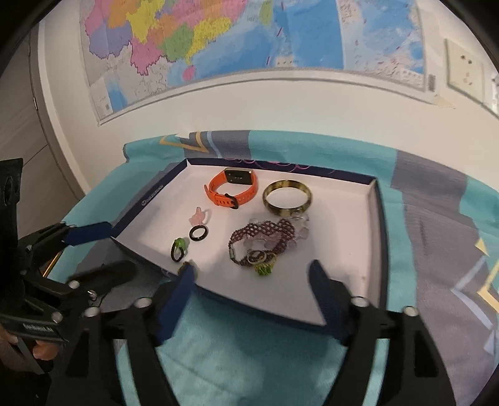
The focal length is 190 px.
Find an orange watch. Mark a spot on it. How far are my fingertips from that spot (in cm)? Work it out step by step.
Where the fingertips would meet: at (252, 268), depth ≈ 12.9 cm
Orange watch: at (231, 175), depth ≈ 26.7 cm
Ahead = object depth − fingertip depth = 26.7 − 12.9 = 13.8 cm
Right of the fingertips ≈ -2.9 cm
Down from the fingertips ≈ -9.4 cm
Distance = √(ahead² + right² + down²) = √(13.8² + (-2.9)² + (-9.4)²) = 16.9 cm
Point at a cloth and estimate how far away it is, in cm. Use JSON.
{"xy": [224, 355], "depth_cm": 12.0}
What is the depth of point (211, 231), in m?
0.217
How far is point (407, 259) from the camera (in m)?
0.146
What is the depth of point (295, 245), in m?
0.182
